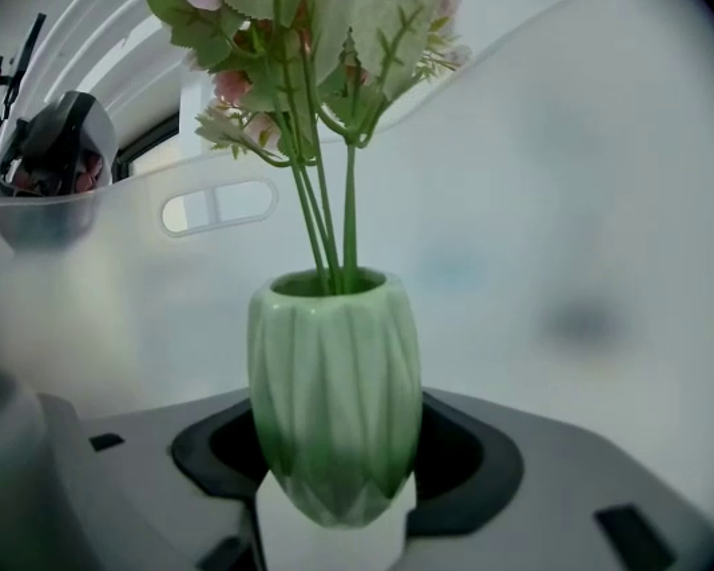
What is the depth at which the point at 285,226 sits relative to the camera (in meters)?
0.64

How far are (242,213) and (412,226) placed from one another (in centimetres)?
58.5

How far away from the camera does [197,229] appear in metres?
0.60

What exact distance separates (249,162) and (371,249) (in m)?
0.52

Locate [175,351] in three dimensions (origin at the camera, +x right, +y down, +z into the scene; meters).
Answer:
(-0.562, 0.205, 0.472)

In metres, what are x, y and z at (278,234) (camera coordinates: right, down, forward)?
(-0.265, -0.175, 0.646)

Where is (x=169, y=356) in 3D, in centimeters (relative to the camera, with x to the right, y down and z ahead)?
(-58.8, 22.3, 46.3)

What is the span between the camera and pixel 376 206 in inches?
24.23

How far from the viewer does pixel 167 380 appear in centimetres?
45.7

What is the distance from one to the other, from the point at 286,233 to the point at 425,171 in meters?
0.50

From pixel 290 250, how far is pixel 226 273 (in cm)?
25.8

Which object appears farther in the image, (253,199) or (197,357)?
(253,199)

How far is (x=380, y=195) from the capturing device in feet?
1.99

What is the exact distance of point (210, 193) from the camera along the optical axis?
58.9 centimetres

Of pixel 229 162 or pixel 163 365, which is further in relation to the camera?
pixel 229 162

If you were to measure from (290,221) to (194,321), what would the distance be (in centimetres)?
46.0

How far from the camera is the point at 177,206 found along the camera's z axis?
0.57 metres

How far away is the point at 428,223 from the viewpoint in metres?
0.62

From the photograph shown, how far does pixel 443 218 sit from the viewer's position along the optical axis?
2.015 feet

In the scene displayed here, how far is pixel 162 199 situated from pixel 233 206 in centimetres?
32.7

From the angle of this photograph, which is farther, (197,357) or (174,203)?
(174,203)
